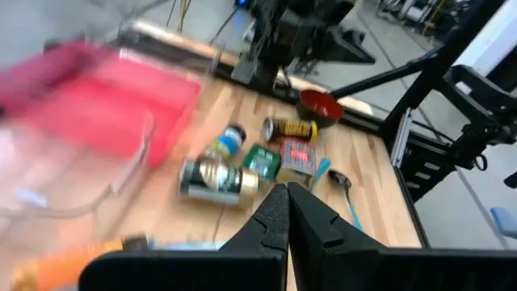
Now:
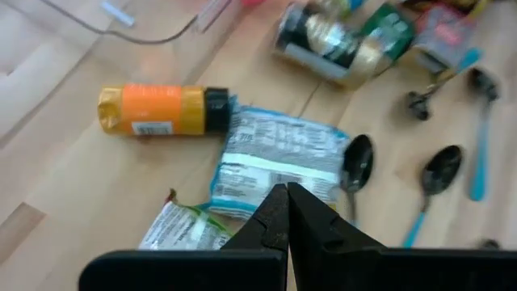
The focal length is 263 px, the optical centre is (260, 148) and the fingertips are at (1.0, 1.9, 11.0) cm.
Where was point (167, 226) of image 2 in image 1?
out of view
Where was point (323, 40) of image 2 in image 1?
[215, 178]
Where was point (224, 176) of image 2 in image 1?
out of view
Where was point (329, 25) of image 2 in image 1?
[215, 167]
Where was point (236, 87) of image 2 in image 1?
[152, 231]
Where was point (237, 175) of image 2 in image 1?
out of view
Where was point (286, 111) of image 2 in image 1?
[200, 239]
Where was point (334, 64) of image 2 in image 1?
[229, 192]
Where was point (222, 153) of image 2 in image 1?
out of view
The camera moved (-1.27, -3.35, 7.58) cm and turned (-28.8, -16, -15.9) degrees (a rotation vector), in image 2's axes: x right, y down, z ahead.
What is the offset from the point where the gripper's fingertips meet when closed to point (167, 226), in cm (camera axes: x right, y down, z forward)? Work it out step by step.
Match in image 1: out of view, so can't triangulate
Estimated depth ≈ 21.1 cm
Right of the camera = (x - centre x) · depth / focal length = (167 - 260) · 21.1 / 263 = -7.5 cm
Down from the camera = (y - centre y) · depth / focal length = (226 - 148) · 21.1 / 263 = 6.3 cm
From the fingertips = (right, down, depth) - fingertips = (-7.5, 6.3, 21.1) - (1.0, 1.9, 11.0) = (-8.5, 4.4, 10.1) cm
Between the fingers? no
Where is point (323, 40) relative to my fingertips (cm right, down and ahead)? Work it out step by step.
Match in image 1: (215, 178)
Lens distortion: small, but the parallax is too slight for a reliable depth
Estimated depth ≈ 28.1 cm
Right of the camera = (x - centre x) · depth / focal length = (323 - 260) · 28.1 / 263 = 6.7 cm
Down from the camera = (y - centre y) · depth / focal length = (40 - 148) · 28.1 / 263 = -11.5 cm
From the fingertips = (right, down, depth) - fingertips = (6.7, -11.5, 28.1) - (1.0, 1.9, 11.0) = (5.7, -13.4, 17.1) cm
Between the fingers? no
